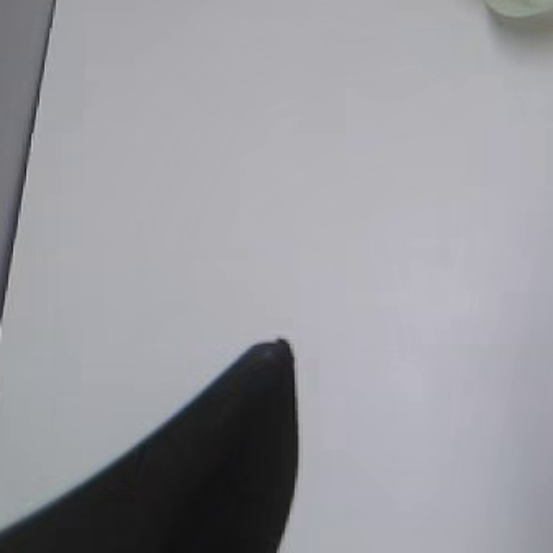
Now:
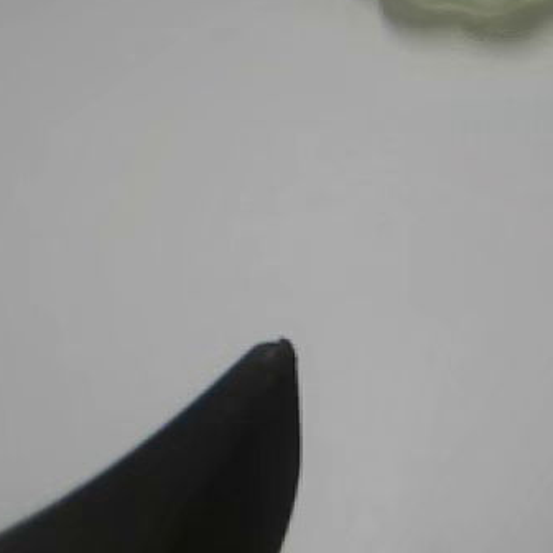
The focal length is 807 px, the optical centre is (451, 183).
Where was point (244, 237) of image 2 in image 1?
[381, 295]
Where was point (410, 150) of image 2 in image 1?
[526, 194]
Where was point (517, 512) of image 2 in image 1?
out of view
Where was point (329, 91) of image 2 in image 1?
[445, 122]
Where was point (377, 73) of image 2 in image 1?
[490, 98]
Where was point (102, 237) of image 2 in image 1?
[259, 294]
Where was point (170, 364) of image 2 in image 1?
[334, 424]
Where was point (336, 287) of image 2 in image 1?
[467, 348]
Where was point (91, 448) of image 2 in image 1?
hidden
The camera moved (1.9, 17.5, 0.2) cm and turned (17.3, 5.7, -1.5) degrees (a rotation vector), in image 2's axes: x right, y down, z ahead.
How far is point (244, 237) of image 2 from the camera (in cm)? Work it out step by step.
Same point in image 1: (381, 295)
Lens distortion: small
Corrected for the turn = (381, 295) rotated by (-17.3, -5.7, 1.5) degrees = (281, 563)
Parallax in y = 563 - 237 = 326 px
Pixels from centre = 563 - 183 = 380 px
Depth = (focal length * move down - pixels from centre * move ahead) / parallax = (807 * 17.5 - 380 * 0.2) / 326 = (14122.5 - 76) / 326 = 14046.5 / 326 = 43.1 cm
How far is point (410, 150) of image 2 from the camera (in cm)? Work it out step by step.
Same point in image 1: (526, 194)
Lens distortion: small
Corrected for the turn = (526, 194) rotated by (-17.3, -5.7, 1.5) degrees = (443, 447)
Parallax in y = 447 - 150 = 297 px
Pixels from centre = 447 - 183 = 264 px
Depth = (focal length * move down - pixels from centre * move ahead) / parallax = (807 * 17.5 - 264 * 0.2) / 297 = (14122.5 - 52.8) / 297 = 14069.7 / 297 = 47.4 cm
